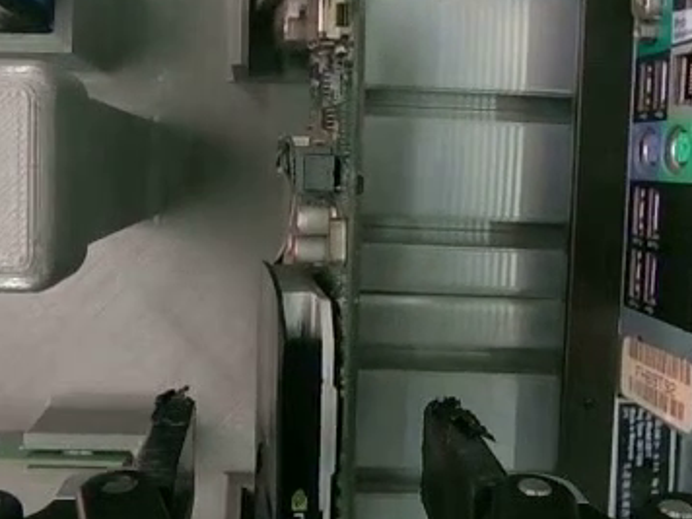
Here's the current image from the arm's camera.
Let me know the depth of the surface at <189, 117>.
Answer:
It's about 22.6cm away.
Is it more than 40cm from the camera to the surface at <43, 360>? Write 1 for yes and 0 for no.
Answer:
0
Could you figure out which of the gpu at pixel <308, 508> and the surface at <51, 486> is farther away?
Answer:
the surface at <51, 486>
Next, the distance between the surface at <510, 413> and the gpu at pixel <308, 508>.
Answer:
Roughly 10.6cm.
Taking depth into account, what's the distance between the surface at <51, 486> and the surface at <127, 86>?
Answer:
Roughly 12.4cm.
